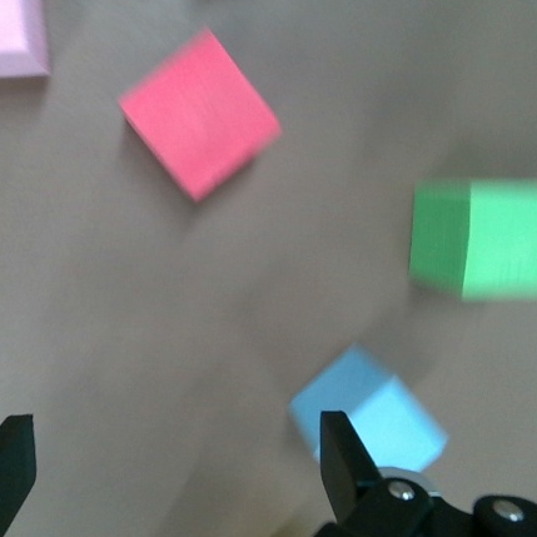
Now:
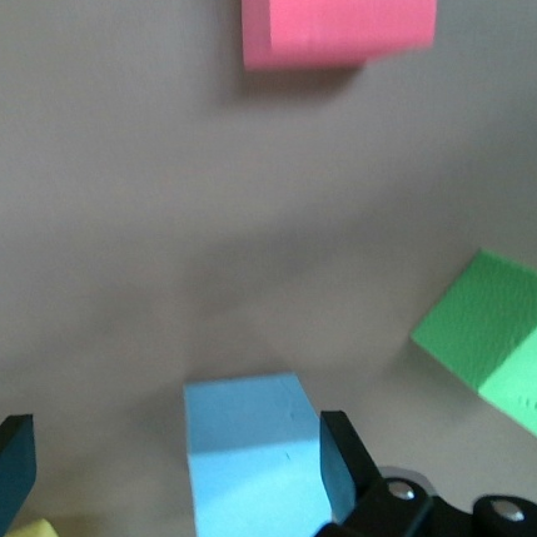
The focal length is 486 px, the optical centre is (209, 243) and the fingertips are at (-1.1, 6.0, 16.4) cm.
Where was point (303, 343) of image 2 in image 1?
[345, 323]
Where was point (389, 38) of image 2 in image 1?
[254, 141]
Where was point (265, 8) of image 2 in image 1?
[176, 174]
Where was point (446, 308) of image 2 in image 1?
[418, 235]
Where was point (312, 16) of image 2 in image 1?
[204, 163]
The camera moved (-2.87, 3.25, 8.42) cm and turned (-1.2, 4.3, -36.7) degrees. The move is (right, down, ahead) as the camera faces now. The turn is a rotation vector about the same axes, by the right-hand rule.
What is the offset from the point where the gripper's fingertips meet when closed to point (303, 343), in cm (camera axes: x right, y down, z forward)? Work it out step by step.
Same point in image 1: (345, 323)
Lens distortion: small
Without the rotation = (345, 323) rotated by (1.2, -4.3, 36.7) degrees = (238, 365)
Disparity in x = 238 − 303 = -65 px
Pixels from centre = 238 − 209 = 29 px
Depth = (focal length × move right − pixels from centre × move ahead) / disparity = (486 × (-2.87) − 29 × 8.42) / (-65) = (-1394.82 − 244.18) / (-65) = -1639 / (-65) = 25.2 cm
Right of the camera = (x − centre x) × depth / focal length = (303 − 209) × 25.2 / 486 = 4.9 cm
Down from the camera = (y − centre y) × depth / focal length = (343 − 243) × 25.2 / 486 = 5.2 cm
From the fingertips = (right, down, depth) − fingertips = (4.9, 5.2, 25.2) − (-1.1, 6.0, 16.4) = (6.0, -0.8, 8.8) cm
Between the fingers? no
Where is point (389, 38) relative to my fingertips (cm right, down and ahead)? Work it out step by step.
Same point in image 1: (254, 141)
Lens distortion: small
Without the rotation = (254, 141) rotated by (1.2, -4.3, 36.7) degrees = (275, 168)
Disparity in y = 168 − 38 = 130 px
Pixels from centre = 168 − 243 = -75 px
Depth = (focal length × move down − pixels from centre × move ahead) / disparity = (486 × 3.25 − (-75) × 8.42) / 130 = (1579.5 − (-631.5)) / 130 = 2211 / 130 = 17.0 cm
Right of the camera ≈ 6.4 cm
Down from the camera ≈ -7.3 cm
From the fingertips = (right, down, depth) − fingertips = (6.4, -7.3, 17.0) − (-1.1, 6.0, 16.4) = (7.5, -13.3, 0.6) cm
Between the fingers? no
